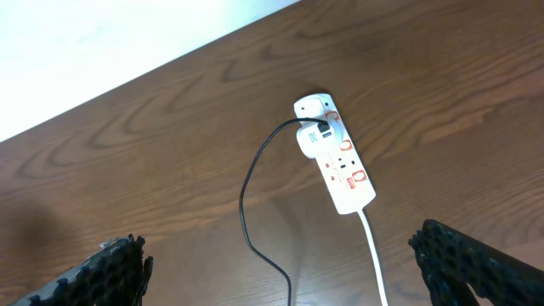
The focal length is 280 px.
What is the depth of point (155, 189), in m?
0.55
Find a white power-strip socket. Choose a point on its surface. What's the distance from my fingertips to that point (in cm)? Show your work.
Where the fingertips would meet: at (268, 252), depth ≈ 9.5 cm
White power-strip socket: at (344, 173), depth ≈ 44.6 cm
Forward = object depth - fingertip depth = 44.6 - 9.5 = 35.1 cm
Right of the fingertips ≈ 12.2 cm
Down from the fingertips ≈ 0.1 cm
Total distance = √(forward² + right² + down²) = √(35.1² + 12.2² + 0.1²) = 37.2 cm
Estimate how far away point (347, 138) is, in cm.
46.3
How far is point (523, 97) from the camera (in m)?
0.43
